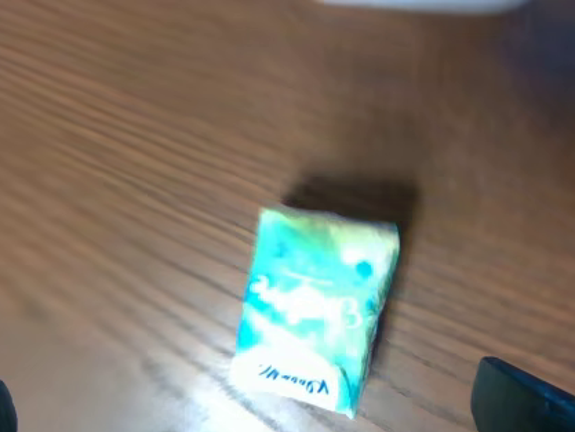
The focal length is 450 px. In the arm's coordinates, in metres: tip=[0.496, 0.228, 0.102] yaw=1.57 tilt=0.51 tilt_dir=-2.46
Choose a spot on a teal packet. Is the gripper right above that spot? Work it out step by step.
Teal packet: pixel (319, 311)
Going straight down, the gripper lands at: (300, 332)
Error right in the image ≈ 0.007 m
Error up in the image ≈ 0.009 m
Image right, in the arm's axes = (cos(yaw), sin(yaw)) = (cos(1.57), sin(1.57)) = (0.001, 1.000)
Image up, in the arm's axes = (-sin(yaw), cos(yaw)) = (-1.000, 0.001)
Move = error right · image right + error up · image up = 0.007 · (0.001, 1.000) + 0.009 · (-1.000, 0.001) = (-0.009, 0.007) m
Goal = tip + move = (0.496, 0.228) + (-0.009, 0.007) = (0.487, 0.235) m
Length of the move = √((-0.009)² + 0.007²) = 0.011 m
Lined up (within 0.02 m)? 0.011 < 0.02, so yes
